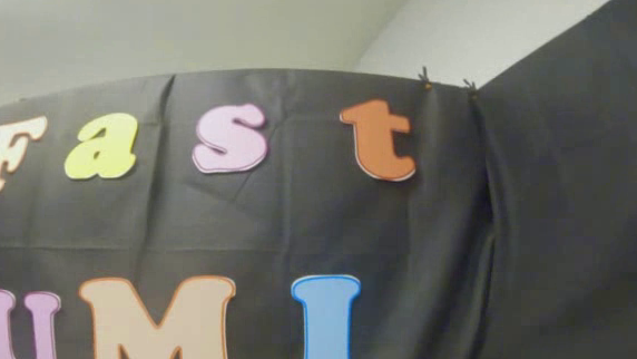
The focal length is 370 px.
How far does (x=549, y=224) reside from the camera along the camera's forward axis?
2.344ft

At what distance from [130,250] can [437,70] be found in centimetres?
133.8

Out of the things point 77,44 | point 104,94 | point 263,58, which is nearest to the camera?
point 104,94

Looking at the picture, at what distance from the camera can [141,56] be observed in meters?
1.76

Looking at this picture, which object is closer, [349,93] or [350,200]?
[350,200]

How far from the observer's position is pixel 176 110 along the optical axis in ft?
3.06

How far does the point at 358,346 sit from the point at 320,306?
14.4cm

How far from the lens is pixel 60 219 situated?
0.73 meters

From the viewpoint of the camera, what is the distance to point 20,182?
2.458ft

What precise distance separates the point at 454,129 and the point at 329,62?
1.37m

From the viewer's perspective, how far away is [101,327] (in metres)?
0.64

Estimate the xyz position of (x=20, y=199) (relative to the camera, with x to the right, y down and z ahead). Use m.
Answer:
(-0.792, -0.001, 0.727)

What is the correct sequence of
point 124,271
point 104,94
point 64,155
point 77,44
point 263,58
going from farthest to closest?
point 263,58, point 77,44, point 104,94, point 64,155, point 124,271

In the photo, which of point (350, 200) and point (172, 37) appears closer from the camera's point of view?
point (350, 200)

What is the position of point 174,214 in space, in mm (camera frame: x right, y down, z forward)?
(-337, 84, 789)

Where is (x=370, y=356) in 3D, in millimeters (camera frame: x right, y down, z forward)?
(137, 456, 738)

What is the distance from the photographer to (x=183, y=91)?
97.0 cm

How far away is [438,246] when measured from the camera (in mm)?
856

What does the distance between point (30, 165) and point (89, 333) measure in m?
0.57

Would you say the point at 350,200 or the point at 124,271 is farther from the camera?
the point at 350,200

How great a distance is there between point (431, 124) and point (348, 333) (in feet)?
2.29

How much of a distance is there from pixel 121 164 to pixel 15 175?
0.35 metres

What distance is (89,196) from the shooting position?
770 millimetres
